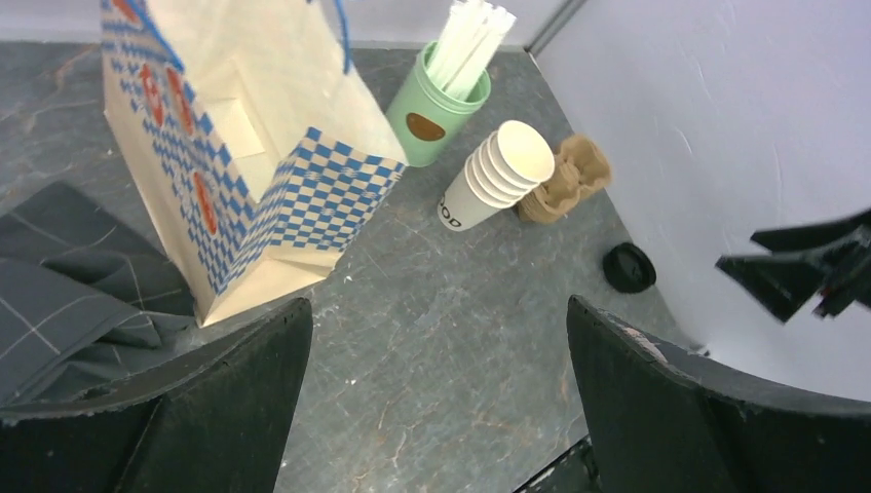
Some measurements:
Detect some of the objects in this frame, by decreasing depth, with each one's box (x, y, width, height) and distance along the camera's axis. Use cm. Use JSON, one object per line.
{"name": "brown cardboard cup carrier", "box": [518, 135, 93, 89], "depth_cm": 82.1}
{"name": "black plastic lid", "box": [603, 242, 53, 52], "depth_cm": 81.2}
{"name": "green cup", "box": [386, 42, 105, 125], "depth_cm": 59.7}
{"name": "blue checkered paper bag", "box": [102, 0, 303, 326], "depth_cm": 57.5}
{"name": "stacked white paper cups", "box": [438, 120, 117, 111], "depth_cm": 55.9}
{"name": "dark gray cloth", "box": [0, 183, 194, 223], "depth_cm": 34.5}

